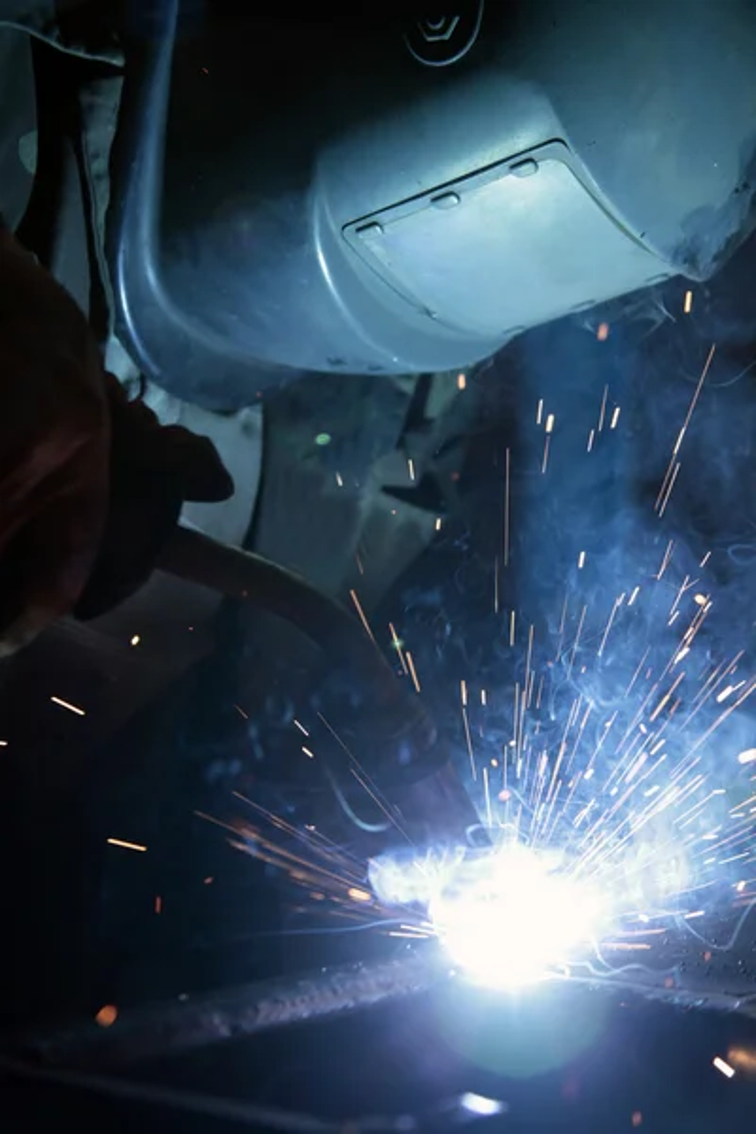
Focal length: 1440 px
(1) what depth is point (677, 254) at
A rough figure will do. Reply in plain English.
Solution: About 55 cm from the camera.
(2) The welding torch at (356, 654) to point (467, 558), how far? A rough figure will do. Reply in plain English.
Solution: Roughly 23 cm in a straight line.
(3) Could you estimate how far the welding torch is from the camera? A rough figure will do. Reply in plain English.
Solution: The camera is 61 cm from the welding torch.
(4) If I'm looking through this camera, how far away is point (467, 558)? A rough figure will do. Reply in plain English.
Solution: It's about 84 cm away.
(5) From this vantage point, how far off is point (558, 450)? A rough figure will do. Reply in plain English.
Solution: I'd estimate 83 cm.
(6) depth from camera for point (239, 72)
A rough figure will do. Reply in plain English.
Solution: It's 58 cm away.
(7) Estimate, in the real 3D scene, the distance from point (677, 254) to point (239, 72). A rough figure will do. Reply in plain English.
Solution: approx 19 cm
